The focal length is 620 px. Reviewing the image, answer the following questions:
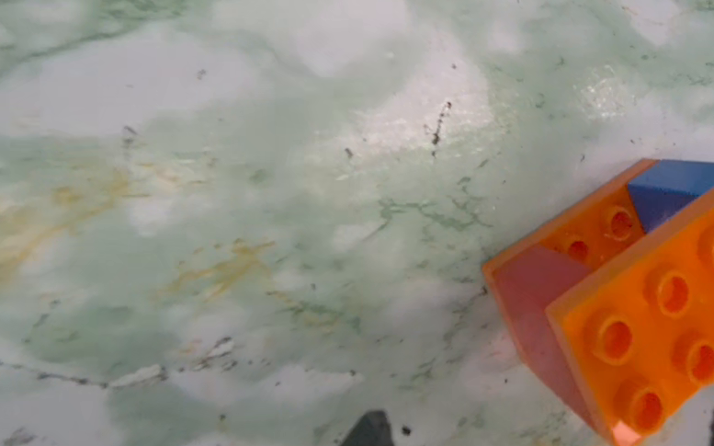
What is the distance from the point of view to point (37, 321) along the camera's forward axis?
6.70 inches

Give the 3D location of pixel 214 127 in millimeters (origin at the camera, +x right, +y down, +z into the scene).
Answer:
(-33, -24, 169)

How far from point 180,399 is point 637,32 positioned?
6.25 inches

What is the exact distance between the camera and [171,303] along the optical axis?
0.568 ft

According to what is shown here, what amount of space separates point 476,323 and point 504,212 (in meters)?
0.030

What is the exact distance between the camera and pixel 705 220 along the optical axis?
0.423 ft

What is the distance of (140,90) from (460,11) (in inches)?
3.28

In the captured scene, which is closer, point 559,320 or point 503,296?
point 559,320

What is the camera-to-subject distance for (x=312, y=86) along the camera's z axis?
0.170 meters

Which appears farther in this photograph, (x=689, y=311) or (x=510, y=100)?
(x=510, y=100)

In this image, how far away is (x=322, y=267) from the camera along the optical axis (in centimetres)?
17.6

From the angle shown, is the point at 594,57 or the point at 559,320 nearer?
the point at 559,320

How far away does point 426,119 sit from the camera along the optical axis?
0.175m

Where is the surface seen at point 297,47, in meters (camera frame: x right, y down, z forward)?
(-0.015, -0.044, 0.169)

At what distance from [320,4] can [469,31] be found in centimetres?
4.2

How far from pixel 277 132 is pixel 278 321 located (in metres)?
0.045

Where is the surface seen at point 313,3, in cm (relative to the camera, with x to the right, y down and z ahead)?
(-1.1, -5.5, 16.8)

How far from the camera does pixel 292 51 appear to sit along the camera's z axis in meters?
0.169

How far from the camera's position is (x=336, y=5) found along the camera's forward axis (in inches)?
6.63

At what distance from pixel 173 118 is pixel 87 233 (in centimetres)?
3.0

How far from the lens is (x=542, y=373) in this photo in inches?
6.61
